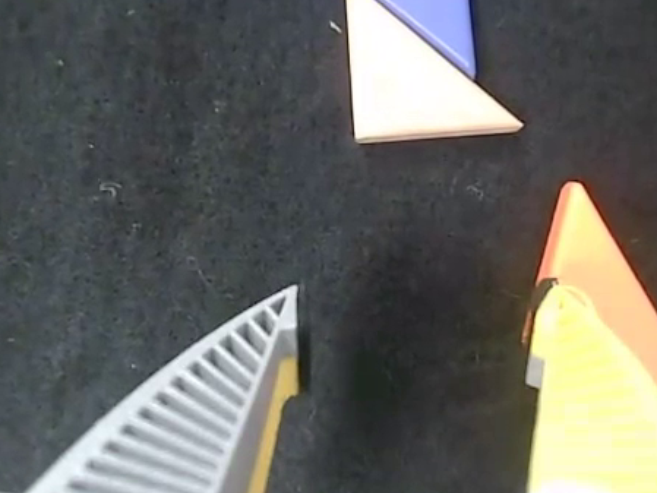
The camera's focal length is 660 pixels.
In camera coordinates, point <637, 348> has a depth of 13.1 cm.
Looking through the camera, point <215, 72> is about 14.8 cm away.
Point <258, 224> and point <417, 69> sit about 4.8 cm from each other.
The 3D distance between point <637, 228> and point <215, 72> comes to 9.7 cm.
